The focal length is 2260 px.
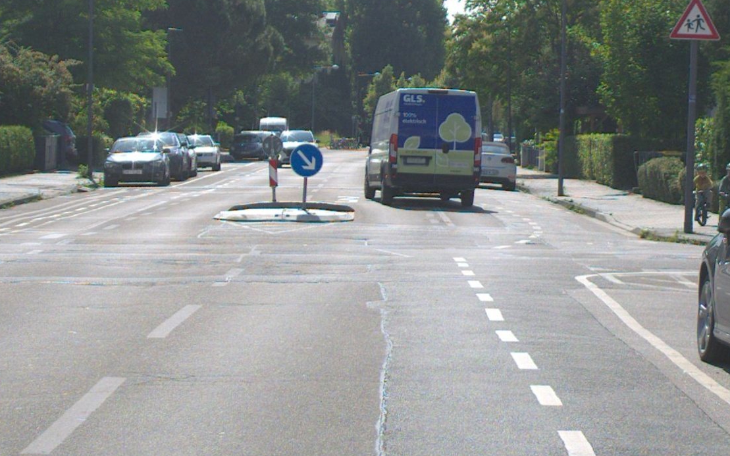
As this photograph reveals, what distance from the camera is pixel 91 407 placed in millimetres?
12044

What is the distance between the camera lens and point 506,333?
16942 mm

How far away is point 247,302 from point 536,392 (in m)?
6.72

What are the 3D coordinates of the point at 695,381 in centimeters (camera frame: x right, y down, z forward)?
(206, 95, 1409)

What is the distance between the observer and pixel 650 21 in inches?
2535

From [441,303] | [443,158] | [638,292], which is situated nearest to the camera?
[441,303]

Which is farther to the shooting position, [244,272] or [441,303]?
[244,272]

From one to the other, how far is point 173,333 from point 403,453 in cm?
599

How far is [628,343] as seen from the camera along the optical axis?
16573 mm

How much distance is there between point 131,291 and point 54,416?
9546 millimetres

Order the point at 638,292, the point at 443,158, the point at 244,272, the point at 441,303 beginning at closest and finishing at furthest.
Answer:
the point at 441,303 → the point at 638,292 → the point at 244,272 → the point at 443,158

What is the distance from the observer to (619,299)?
20.9m

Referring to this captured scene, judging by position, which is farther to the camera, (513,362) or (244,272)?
(244,272)

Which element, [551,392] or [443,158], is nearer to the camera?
[551,392]

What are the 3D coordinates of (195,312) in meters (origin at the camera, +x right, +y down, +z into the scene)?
(-1.39, 0.69, 18.45)

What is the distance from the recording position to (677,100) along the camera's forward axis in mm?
65991

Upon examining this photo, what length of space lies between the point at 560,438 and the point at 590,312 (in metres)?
8.10

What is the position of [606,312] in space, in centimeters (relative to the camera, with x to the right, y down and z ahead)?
(208, 73, 1946)

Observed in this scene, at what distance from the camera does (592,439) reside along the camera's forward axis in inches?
438

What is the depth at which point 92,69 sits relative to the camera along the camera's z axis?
79.1 metres

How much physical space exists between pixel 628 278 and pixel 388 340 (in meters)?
8.61

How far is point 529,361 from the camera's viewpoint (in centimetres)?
1471

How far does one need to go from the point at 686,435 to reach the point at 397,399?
1960 mm
